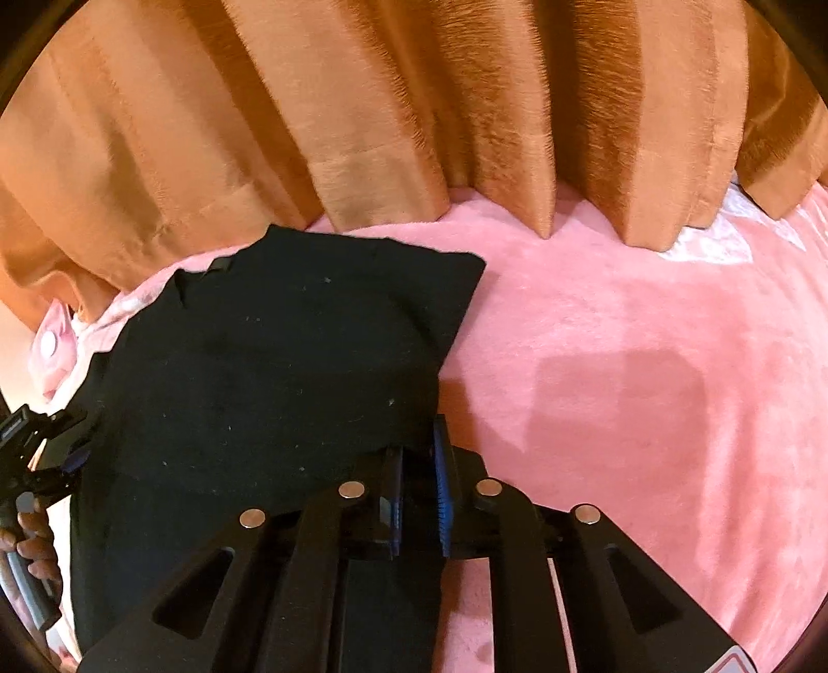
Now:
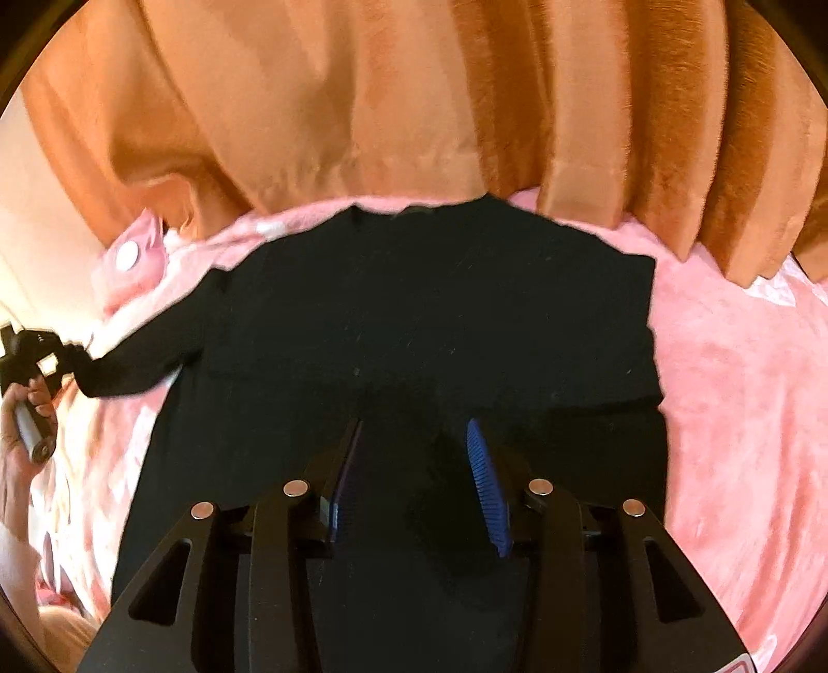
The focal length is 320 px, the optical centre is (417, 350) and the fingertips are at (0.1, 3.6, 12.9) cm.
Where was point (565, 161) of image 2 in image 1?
[321, 159]
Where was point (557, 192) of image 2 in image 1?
[333, 199]
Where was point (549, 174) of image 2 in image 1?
[315, 181]
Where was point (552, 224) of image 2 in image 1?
[332, 238]
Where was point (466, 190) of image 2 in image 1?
[254, 228]
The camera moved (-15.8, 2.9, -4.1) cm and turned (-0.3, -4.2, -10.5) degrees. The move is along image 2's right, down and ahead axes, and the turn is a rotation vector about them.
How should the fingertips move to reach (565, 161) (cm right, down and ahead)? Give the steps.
Same point in image 1: (321, 159)
Lens distortion: too large to triangulate
Depth ≈ 22.4 cm
Right of the camera ≈ 13.0 cm
Down from the camera ≈ -16.7 cm
Offset = (right, down, depth) − fingertips = (13.0, -16.7, 22.4) − (0.1, 3.6, 12.9) = (12.9, -20.3, 9.5) cm
Between the fingers? no
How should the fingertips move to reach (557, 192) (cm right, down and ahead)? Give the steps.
Same point in image 1: (333, 199)
Lens distortion: too large to triangulate
Depth ≈ 25.6 cm
Right of the camera ≈ 13.2 cm
Down from the camera ≈ -14.9 cm
Offset = (right, down, depth) − fingertips = (13.2, -14.9, 25.6) − (0.1, 3.6, 12.9) = (13.1, -18.5, 12.7) cm
Between the fingers? no
